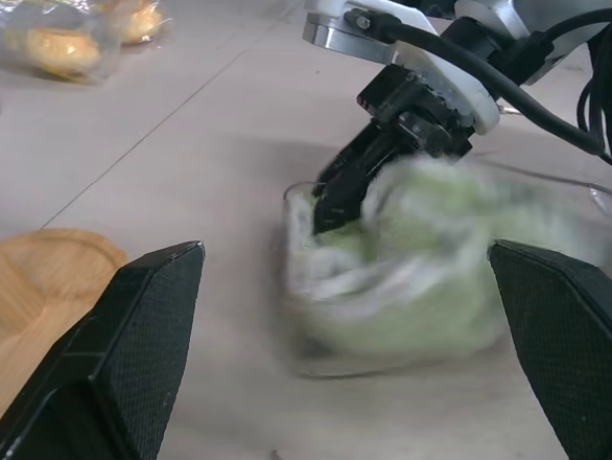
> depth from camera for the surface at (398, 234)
Roughly 17.9 centimeters from the viewpoint.
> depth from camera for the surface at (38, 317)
Roughly 22.6 centimeters from the viewpoint.
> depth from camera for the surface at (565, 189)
Roughly 32.0 centimeters from the viewpoint.
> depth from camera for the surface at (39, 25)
Roughly 42.7 centimeters from the viewpoint.
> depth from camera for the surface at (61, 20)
Roughly 43.9 centimeters from the viewpoint.
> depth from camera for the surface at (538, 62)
Roughly 21.4 centimeters from the viewpoint.
